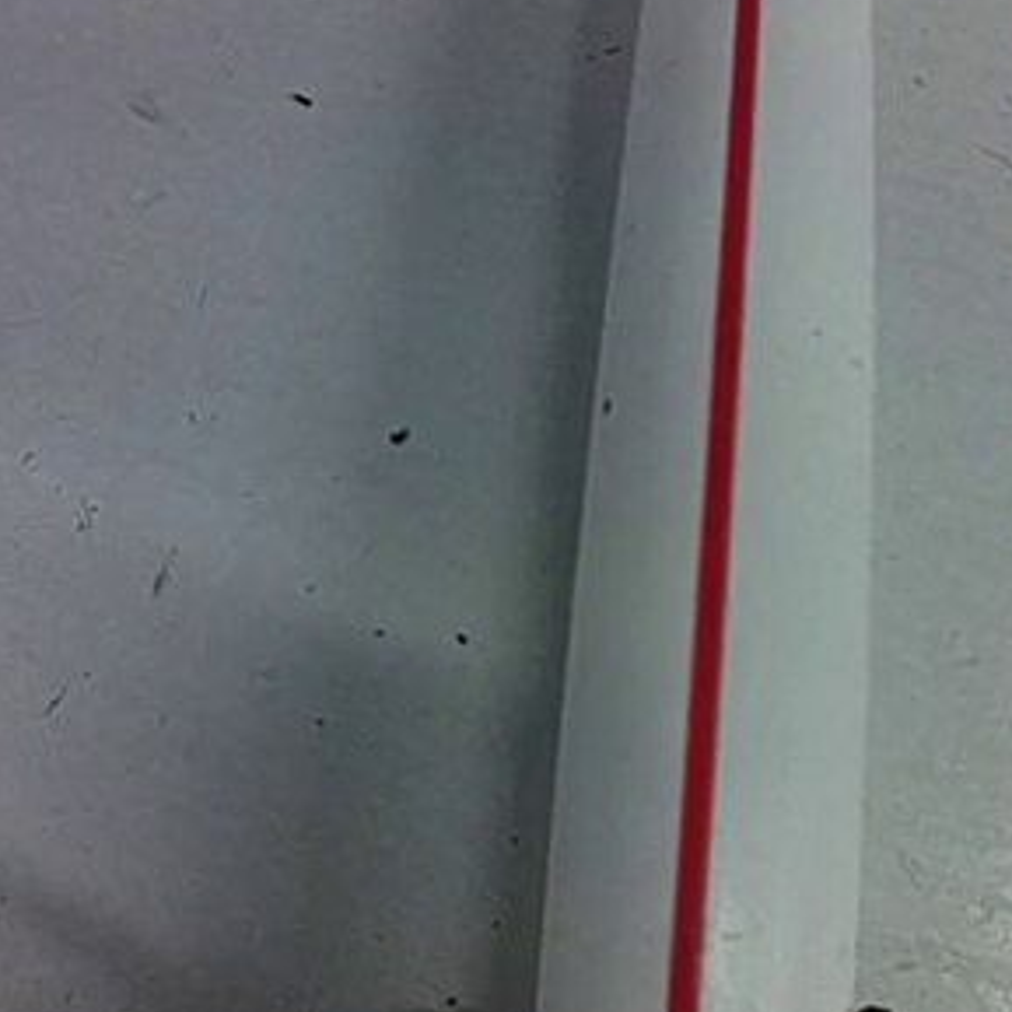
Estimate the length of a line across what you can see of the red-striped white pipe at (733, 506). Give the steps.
Physical span: about 2.7 cm
Opposite edges: (591, 493), (870, 519)
Span in pixels = sqrt((870 - 591)^2 + (519 - 493)^2) = 280 px
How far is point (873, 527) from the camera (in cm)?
11.5
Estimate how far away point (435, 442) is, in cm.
12.1
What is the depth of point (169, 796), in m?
0.110
